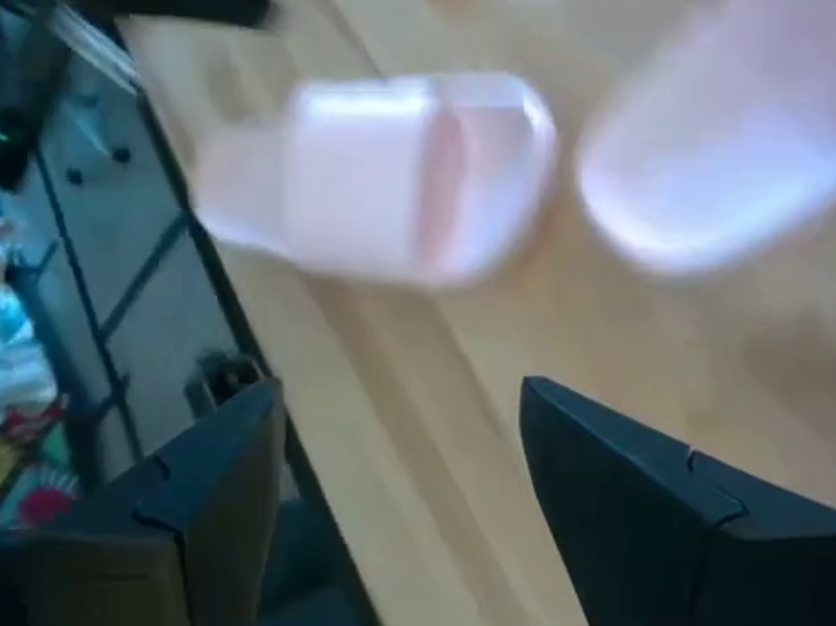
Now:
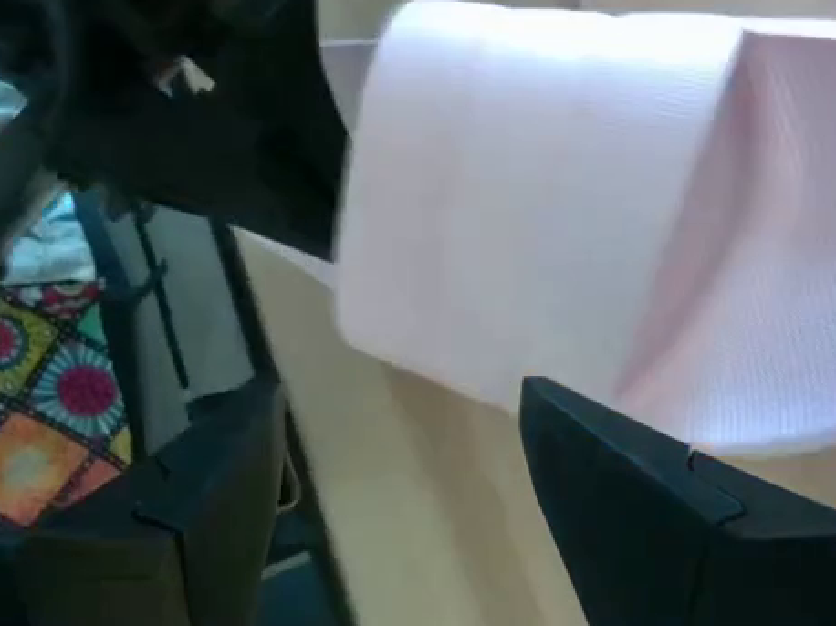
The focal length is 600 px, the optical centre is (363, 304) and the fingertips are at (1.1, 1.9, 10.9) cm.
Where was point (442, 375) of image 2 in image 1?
[341, 259]
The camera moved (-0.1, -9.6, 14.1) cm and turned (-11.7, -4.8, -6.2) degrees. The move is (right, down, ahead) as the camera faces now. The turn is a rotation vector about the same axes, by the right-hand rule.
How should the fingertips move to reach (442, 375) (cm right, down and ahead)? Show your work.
Match in image 1: (341, 259)
Lens distortion: small
Without the rotation = (341, 259) rotated by (11.7, 4.8, 6.2) degrees = (404, 133)
Shift in y = 133 - 375 = -242 px
Pixels from centre = 133 - 304 = -171 px
Depth = (focal length * move down - pixels from centre * move ahead) / shift = (600 * (-9.6) - (-171) * 14.1) / (-242) = (-5760 - (-2411.1)) / (-242) = -3348.9 / (-242) = 13.8 cm
Right of the camera = (x - centre x) * depth / focal length = (442 - 363) * 13.8 / 600 = 1.8 cm
Down from the camera = (y - centre y) * depth / focal length = (375 - 304) * 13.8 / 600 = 1.6 cm
From the fingertips = (right, down, depth) - fingertips = (1.8, 1.6, 13.8) - (1.1, 1.9, 10.9) = (0.7, -0.3, 2.9) cm
Would the fingertips close on that exact spot? no
